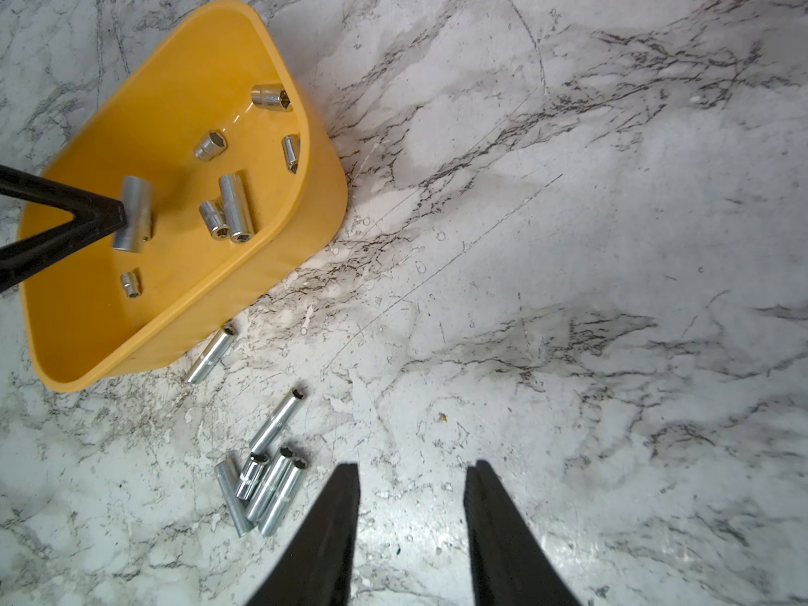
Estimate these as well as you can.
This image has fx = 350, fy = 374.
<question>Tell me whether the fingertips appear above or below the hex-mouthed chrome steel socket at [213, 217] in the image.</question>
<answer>below</answer>
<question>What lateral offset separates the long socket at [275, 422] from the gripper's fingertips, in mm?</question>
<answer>left by 92</answer>
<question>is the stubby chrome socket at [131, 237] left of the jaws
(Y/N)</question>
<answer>Y</answer>
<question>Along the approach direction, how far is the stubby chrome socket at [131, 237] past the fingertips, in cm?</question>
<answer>20.3</answer>
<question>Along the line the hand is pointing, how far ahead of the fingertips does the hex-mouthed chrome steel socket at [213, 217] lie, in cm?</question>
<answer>19.0</answer>
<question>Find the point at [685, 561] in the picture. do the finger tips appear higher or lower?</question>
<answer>higher</answer>
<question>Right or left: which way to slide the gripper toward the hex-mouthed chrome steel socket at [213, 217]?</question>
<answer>left</answer>
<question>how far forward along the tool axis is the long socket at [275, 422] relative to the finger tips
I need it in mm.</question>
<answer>103</answer>
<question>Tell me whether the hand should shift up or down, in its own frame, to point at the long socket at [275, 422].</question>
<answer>down</answer>
